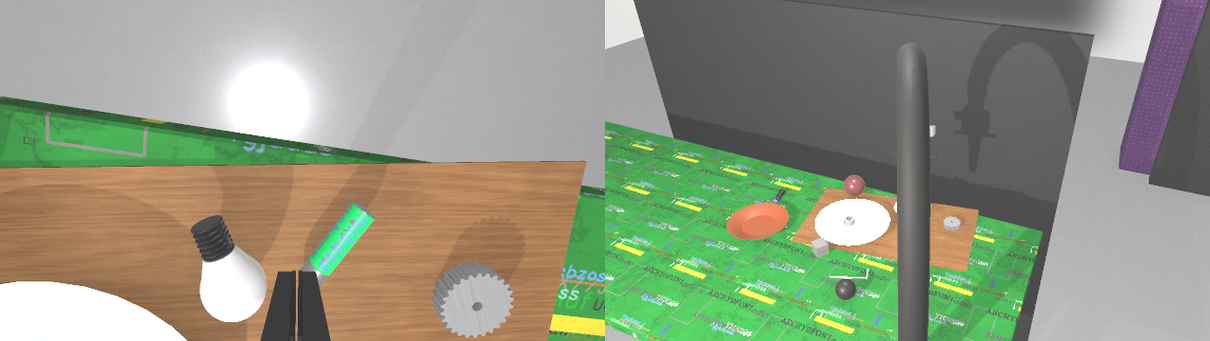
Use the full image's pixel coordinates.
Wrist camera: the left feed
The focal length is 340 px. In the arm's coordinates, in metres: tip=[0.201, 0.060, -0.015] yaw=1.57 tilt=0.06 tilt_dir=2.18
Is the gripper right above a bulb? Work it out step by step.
Bulb: pixel (226, 273)
Spot straight below the gripper: (293, 229)
Error right in the picture ~ -0.032 m
Error up in the picture ~ -0.008 m
Picture right, in the arm's axes = (cos(yaw), sin(yaw)) = (cos(1.57), sin(1.57)) = (0.001, 1.000)
Picture up, in the arm's axes = (-sin(yaw), cos(yaw)) = (-1.000, 0.001)
Move = error right * picture right + error up * picture up = -0.032 * (0.001, 1.000) + (-0.008) * (-1.000, 0.001) = (0.008, -0.032) m
New position = tip + move = (0.201, 0.060) + (0.008, -0.032) = (0.209, 0.028) m
Distance to move = sqrt(0.008**2 + (-0.032)**2) = 0.033 m
Lined up (within 0.02 m)? 0.033 >= 0.02, so no
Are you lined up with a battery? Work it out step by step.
Battery: pixel (338, 241)
Spot straight below the gripper: (293, 229)
Error right in the picture ~ 0.023 m
Error up in the picture ~ 0.000 m
Picture right, in the arm's axes = (cos(yaw), sin(yaw)) = (cos(1.57), sin(1.57)) = (0.001, 1.000)
Picture up, in the arm's axes = (-sin(yaw), cos(yaw)) = (-1.000, 0.001)
Move = error right * picture right + error up * picture up = 0.023 * (0.001, 1.000) + 0.000 * (-1.000, 0.001) = (0.000, 0.023) m
New position = tip + move = (0.201, 0.060) + (0.000, 0.023) = (0.201, 0.083) m
Distance to move = sqrt(0.000**2 + 0.023**2) = 0.023 m
Lined up (within 0.02 m)? 0.023 >= 0.02, so no
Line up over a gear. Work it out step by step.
Gear: pixel (472, 299)
Spot straight below the gripper: (293, 229)
Error right in the picture ~ 0.100 m
Error up in the picture ~ -0.038 m
Picture right, in the arm's axes = (cos(yaw), sin(yaw)) = (cos(1.57), sin(1.57)) = (0.001, 1.000)
Picture up, in the arm's axes = (-sin(yaw), cos(yaw)) = (-1.000, 0.001)
Move = error right * picture right + error up * picture up = 0.100 * (0.001, 1.000) + (-0.038) * (-1.000, 0.001) = (0.038, 0.100) m
New position = tip + move = (0.201, 0.060) + (0.038, 0.100) = (0.239, 0.160) m
Distance to move = sqrt(0.038**2 + 0.100**2) = 0.107 m
Lined up before moving (within 0.02 m)? 0.107 >= 0.02, so no
